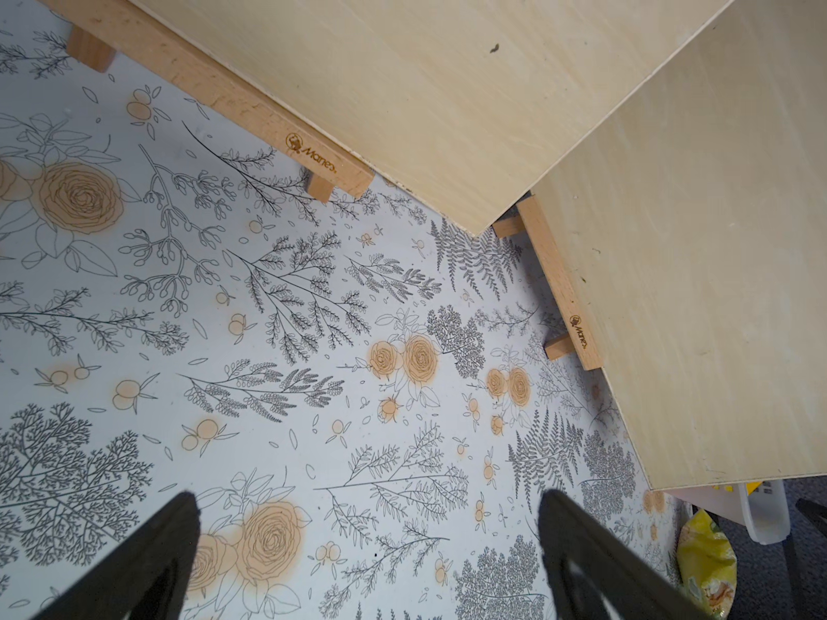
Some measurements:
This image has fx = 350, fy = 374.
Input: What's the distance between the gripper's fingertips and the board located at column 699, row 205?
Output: about 0.400m
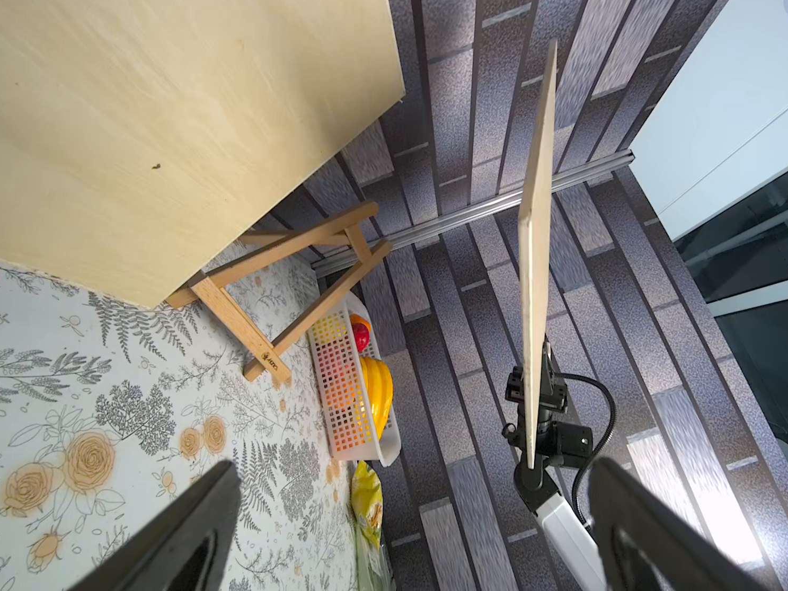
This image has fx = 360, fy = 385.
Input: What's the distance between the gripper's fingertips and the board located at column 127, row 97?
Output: about 0.232m
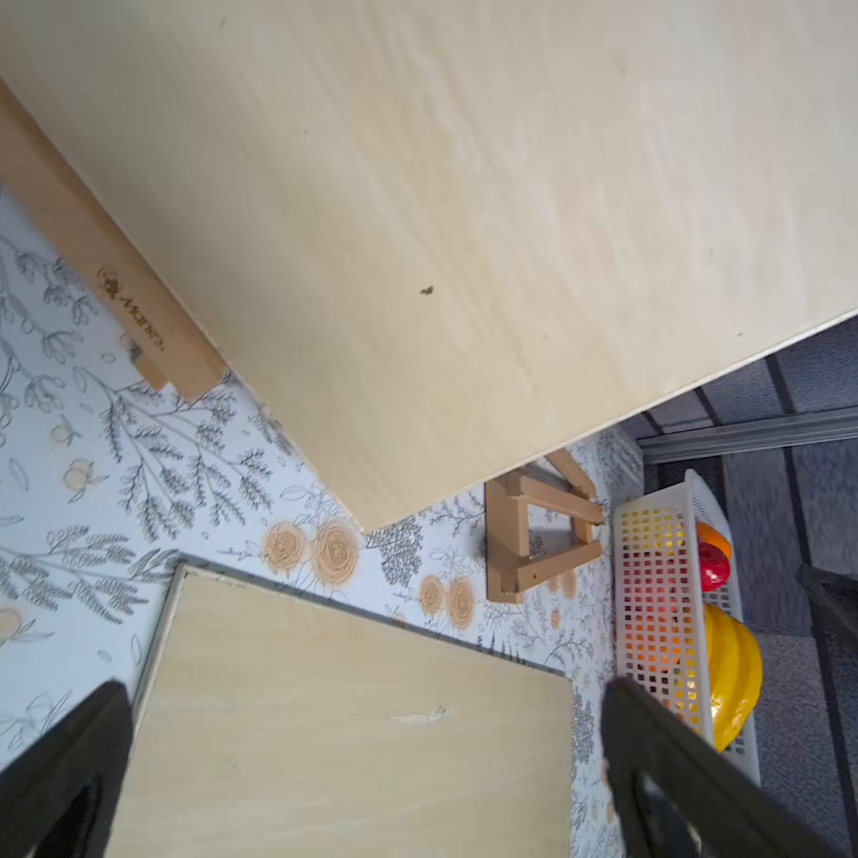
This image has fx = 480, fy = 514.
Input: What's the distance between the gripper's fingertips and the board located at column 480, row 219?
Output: about 0.159m
